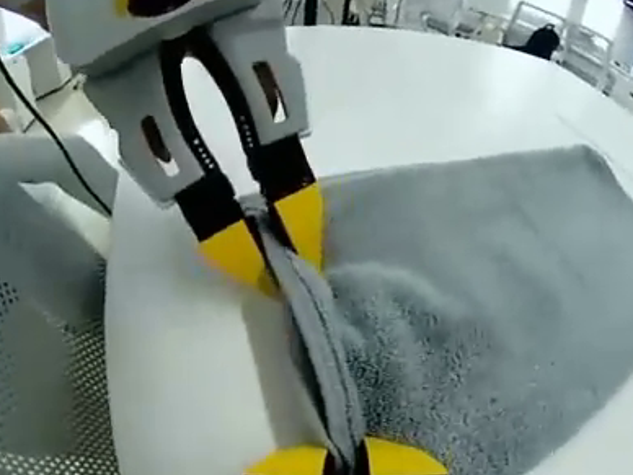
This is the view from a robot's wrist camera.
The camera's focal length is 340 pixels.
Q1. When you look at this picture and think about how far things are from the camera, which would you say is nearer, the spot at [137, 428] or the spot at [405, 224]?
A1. spot at [137, 428]

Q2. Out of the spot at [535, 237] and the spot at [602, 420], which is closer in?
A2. spot at [602, 420]

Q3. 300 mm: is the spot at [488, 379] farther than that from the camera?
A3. no

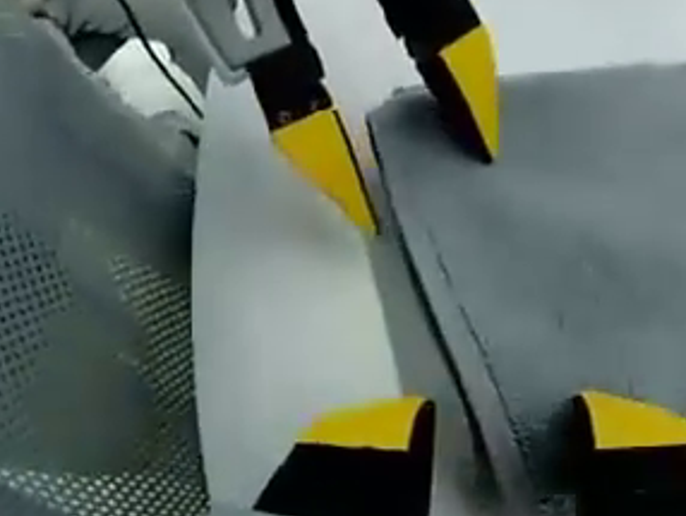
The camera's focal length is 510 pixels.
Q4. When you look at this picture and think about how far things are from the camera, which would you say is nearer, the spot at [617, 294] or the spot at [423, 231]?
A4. spot at [617, 294]

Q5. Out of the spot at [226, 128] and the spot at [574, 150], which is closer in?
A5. spot at [574, 150]

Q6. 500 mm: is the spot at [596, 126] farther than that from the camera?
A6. no

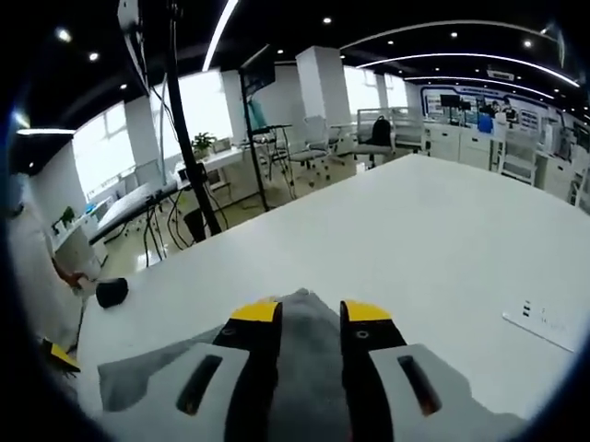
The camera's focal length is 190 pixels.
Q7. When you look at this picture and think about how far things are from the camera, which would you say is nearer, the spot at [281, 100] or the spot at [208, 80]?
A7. spot at [208, 80]

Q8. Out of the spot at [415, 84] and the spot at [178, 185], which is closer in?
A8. spot at [178, 185]

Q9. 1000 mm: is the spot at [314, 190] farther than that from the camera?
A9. yes

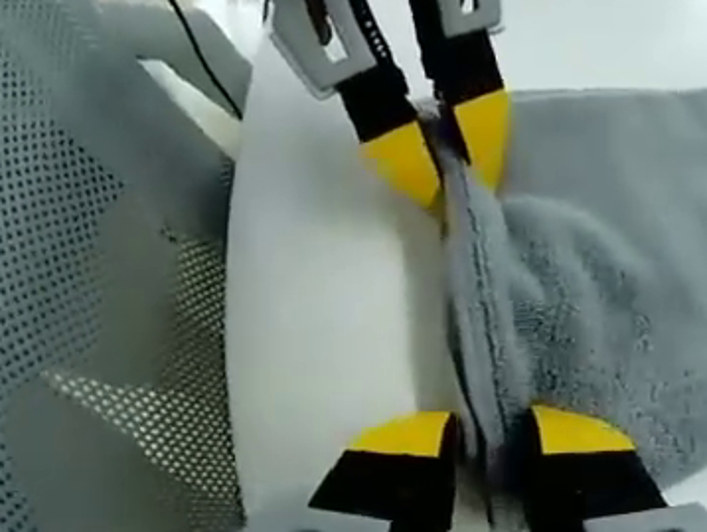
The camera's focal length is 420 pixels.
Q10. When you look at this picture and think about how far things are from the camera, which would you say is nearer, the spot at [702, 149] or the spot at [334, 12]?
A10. spot at [334, 12]

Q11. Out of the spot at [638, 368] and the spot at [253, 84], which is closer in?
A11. spot at [638, 368]

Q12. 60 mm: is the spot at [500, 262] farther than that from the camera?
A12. yes

